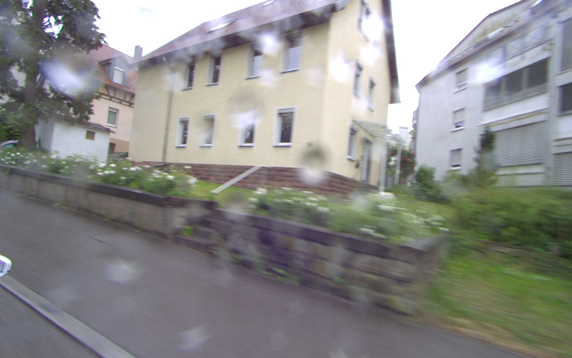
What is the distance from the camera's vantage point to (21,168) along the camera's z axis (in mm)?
9894

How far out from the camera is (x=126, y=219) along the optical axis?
262 inches

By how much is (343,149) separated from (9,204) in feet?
36.1

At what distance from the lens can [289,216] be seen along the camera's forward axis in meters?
4.99

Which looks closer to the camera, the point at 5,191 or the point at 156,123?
the point at 5,191

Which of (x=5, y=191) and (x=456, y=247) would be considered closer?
(x=456, y=247)

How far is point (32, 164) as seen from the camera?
9442 millimetres

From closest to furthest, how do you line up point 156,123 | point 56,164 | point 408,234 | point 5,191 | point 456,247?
point 408,234 < point 456,247 < point 56,164 < point 5,191 < point 156,123

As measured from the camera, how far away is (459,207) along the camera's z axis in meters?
8.19

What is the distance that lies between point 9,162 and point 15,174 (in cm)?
150

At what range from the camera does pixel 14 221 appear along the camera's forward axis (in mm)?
5972

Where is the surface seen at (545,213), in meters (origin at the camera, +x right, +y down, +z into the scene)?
(6.28, 0.62, 7.16)

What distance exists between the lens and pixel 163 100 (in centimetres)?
1583

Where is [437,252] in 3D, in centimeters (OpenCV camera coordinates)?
(250, 105, 490)

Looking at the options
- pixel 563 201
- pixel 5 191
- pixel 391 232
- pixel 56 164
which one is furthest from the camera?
pixel 5 191

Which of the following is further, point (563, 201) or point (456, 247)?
point (563, 201)

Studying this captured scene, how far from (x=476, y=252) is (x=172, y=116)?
47.9 feet

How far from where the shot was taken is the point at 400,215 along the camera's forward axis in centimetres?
413

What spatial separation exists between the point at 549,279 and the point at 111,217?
9761 millimetres

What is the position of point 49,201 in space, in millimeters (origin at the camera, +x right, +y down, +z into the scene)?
(-6811, 389, 8402)

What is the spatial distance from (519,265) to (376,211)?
202 inches

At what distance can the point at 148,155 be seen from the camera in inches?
638

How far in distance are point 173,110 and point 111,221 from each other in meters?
10.2
